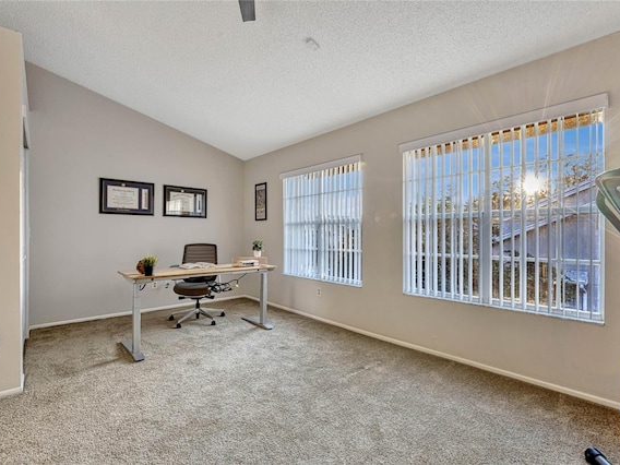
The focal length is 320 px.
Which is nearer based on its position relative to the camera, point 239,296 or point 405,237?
point 405,237

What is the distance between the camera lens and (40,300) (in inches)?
153

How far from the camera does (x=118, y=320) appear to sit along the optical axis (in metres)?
4.22

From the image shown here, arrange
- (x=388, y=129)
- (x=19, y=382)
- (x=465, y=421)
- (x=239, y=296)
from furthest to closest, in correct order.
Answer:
(x=239, y=296) > (x=388, y=129) > (x=19, y=382) > (x=465, y=421)

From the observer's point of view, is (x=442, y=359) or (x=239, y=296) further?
(x=239, y=296)

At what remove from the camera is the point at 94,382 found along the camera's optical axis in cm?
245

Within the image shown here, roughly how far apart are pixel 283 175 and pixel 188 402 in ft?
10.9

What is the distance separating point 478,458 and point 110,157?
16.5 feet

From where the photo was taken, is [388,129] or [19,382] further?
[388,129]

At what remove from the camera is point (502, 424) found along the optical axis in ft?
6.21

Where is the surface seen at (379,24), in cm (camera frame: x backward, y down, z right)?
(-223, -147, 49)

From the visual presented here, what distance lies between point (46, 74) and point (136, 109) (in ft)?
3.26

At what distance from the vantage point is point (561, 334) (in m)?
2.25

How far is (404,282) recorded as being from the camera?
321cm

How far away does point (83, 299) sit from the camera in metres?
4.18

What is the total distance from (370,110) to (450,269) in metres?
1.85

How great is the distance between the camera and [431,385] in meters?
2.37

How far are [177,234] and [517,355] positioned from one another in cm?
456

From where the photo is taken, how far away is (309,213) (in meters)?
4.42

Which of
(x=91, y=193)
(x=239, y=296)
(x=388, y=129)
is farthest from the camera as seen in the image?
(x=239, y=296)

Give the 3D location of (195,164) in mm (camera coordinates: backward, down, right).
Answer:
(-5135, -1101, -1837)

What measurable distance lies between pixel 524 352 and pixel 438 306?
73 centimetres

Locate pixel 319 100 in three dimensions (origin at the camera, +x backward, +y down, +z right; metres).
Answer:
(-3.40, -1.41, 0.10)
